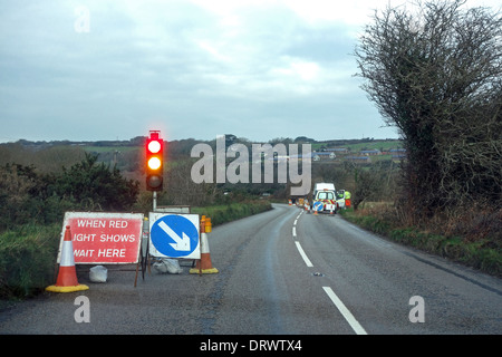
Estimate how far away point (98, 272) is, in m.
9.13
